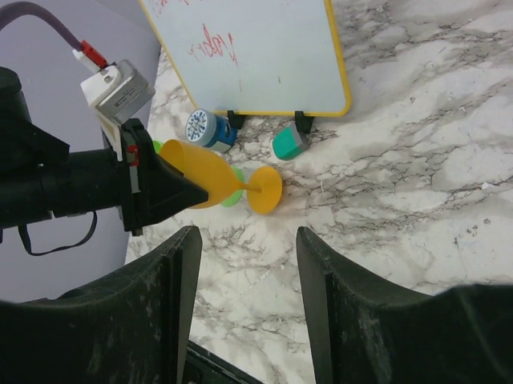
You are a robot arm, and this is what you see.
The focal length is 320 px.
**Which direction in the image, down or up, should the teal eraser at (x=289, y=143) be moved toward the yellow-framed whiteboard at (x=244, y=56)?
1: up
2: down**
1

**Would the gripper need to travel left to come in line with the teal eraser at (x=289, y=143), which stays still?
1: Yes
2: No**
2

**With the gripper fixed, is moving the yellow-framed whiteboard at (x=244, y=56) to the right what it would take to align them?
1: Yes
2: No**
1

